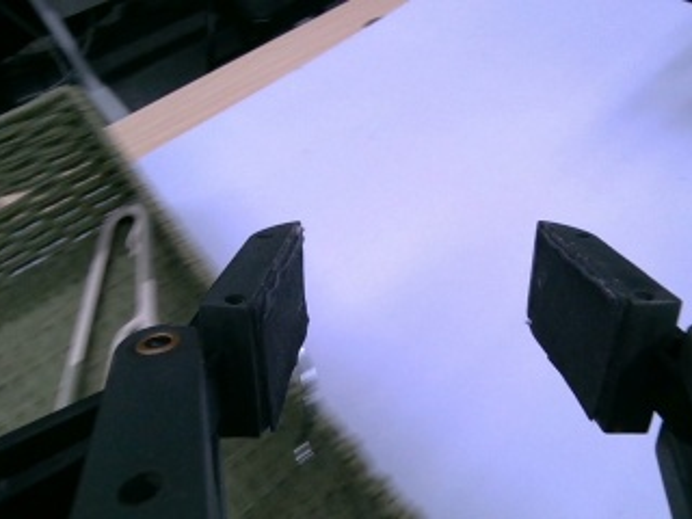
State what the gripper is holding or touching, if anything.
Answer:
The gripper is open and holding nothing between its fingers.
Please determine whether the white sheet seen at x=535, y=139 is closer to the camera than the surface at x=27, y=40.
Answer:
yes
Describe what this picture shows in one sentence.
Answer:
A black two-fingered gripper is open above a white surface, with a green woven basket holding a pale, bent, rod-like object on the left and a strip of light wood along the far edge.
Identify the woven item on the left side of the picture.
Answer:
It is a green woven basket or tray.
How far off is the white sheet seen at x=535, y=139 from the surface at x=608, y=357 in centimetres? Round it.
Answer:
39 centimeters
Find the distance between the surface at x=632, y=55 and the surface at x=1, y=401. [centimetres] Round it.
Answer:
63 centimeters
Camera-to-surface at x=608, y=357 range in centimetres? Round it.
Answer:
8 centimeters
